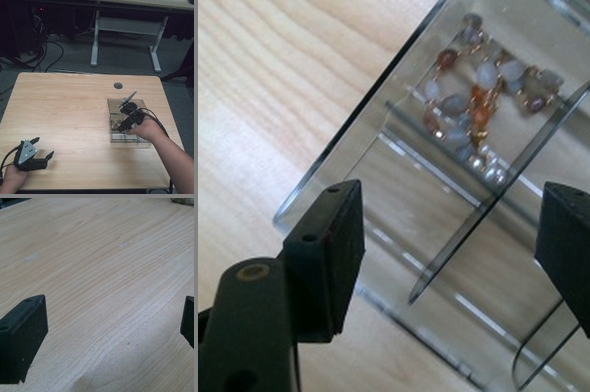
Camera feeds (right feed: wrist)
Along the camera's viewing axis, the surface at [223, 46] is eighteen centimetres out.
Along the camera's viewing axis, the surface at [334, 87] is seventeen centimetres out.
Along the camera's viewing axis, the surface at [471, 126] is sixteen centimetres out.
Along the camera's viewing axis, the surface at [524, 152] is sixteen centimetres out.
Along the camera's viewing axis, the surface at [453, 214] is seventeen centimetres out.
